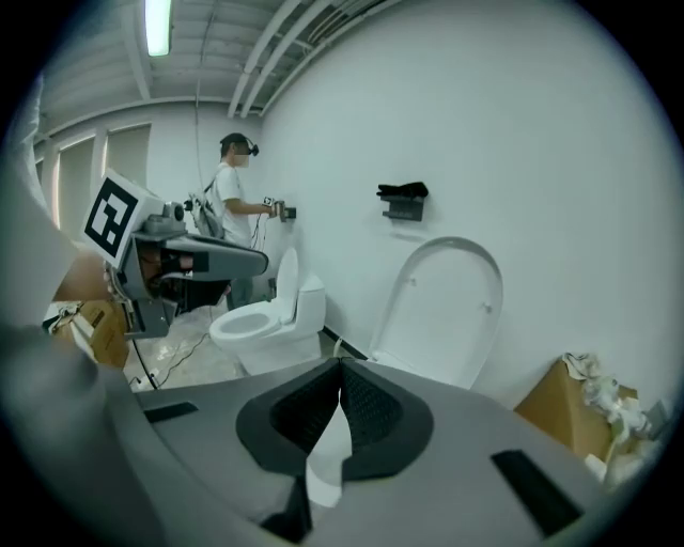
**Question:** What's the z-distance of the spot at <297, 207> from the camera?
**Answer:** 1410 mm.

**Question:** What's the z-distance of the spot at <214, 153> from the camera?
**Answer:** 1568 mm.

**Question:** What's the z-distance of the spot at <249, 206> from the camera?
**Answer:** 987 mm.

